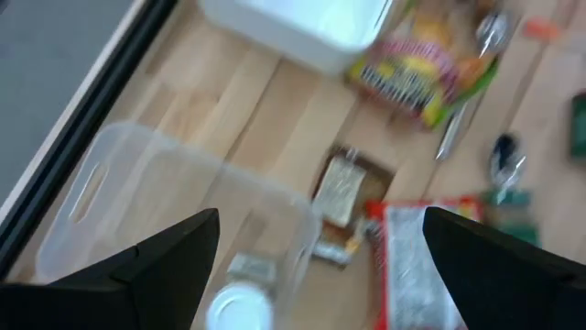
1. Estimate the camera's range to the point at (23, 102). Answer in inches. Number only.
45.0
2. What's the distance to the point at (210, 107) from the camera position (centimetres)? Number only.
32.5
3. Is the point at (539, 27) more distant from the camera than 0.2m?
Yes
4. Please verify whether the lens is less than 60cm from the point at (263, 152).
Yes
